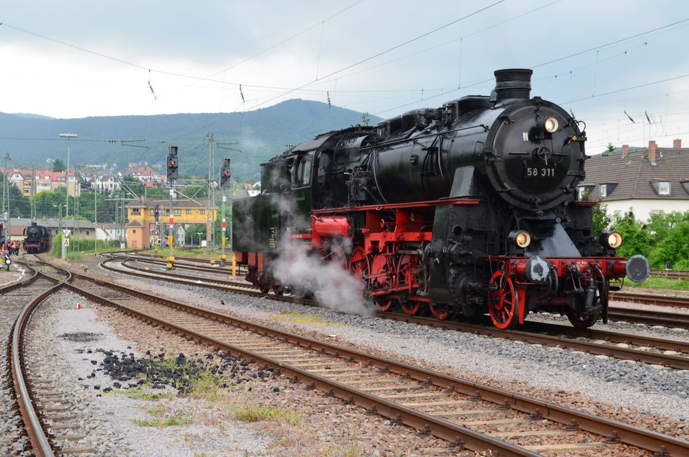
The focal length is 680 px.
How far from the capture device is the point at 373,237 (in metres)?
14.4

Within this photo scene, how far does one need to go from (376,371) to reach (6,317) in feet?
34.5

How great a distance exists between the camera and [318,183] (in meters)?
17.0

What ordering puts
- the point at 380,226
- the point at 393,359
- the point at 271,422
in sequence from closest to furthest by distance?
1. the point at 271,422
2. the point at 393,359
3. the point at 380,226

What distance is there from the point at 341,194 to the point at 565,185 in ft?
20.3

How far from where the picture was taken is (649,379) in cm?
805

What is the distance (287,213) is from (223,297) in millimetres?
3591

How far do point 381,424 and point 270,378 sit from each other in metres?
2.48

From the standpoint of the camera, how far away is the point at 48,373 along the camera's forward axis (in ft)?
29.3

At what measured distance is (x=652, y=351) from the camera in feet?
32.1

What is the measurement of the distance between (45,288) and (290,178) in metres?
11.6

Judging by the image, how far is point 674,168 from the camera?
52.2m

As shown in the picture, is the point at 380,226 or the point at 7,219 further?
the point at 7,219

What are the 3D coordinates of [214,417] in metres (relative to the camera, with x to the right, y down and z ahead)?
(-1.29, 1.88, 6.74)

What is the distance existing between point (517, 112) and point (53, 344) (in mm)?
8839

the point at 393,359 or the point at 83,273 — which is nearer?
the point at 393,359

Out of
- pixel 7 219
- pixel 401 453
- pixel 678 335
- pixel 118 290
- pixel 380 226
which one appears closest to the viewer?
pixel 401 453

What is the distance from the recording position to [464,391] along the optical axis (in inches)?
292

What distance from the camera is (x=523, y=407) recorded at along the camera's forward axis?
6.65 metres

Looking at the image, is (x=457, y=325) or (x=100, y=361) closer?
(x=100, y=361)

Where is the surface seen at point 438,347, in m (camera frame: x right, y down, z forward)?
(1.46, 1.86, 10.62)

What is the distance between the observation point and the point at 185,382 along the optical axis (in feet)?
27.3

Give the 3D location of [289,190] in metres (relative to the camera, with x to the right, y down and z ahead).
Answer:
(-1.49, -1.03, 18.38)
